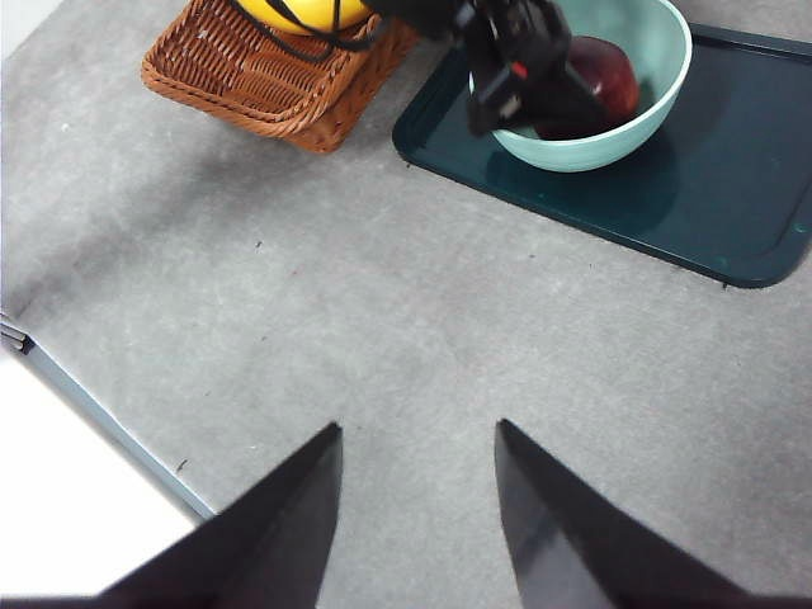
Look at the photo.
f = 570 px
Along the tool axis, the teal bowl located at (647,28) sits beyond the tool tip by 10.4 inches.
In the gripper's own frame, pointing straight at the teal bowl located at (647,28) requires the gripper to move up.
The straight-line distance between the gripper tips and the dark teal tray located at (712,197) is 10.7 inches.
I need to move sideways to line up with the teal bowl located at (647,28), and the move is 5.3 inches right.
